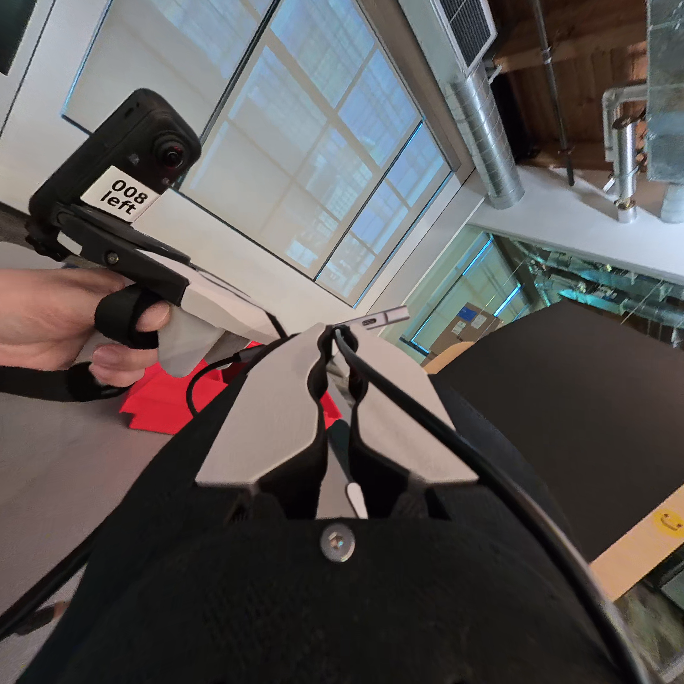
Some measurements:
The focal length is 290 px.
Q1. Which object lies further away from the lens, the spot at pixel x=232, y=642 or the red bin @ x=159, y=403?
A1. the red bin @ x=159, y=403

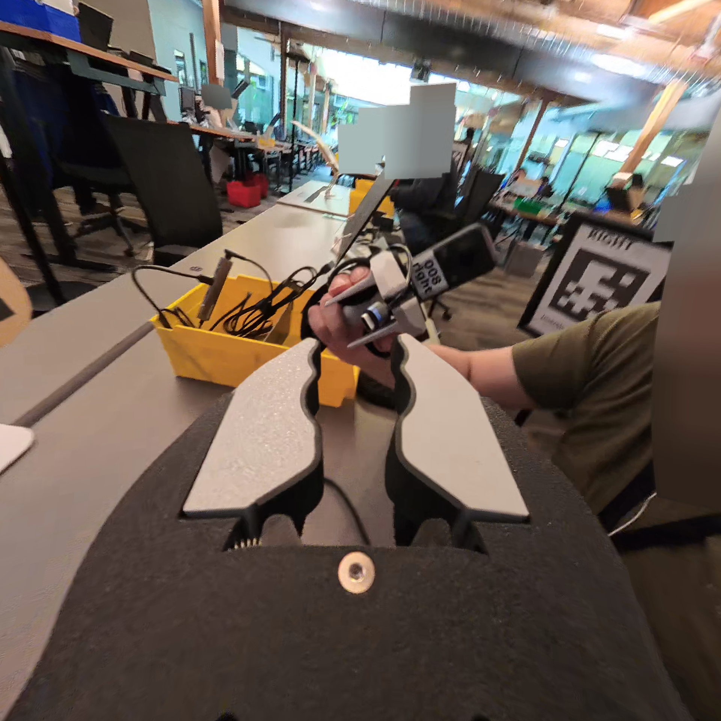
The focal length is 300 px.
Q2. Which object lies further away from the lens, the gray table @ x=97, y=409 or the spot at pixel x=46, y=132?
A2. the spot at pixel x=46, y=132

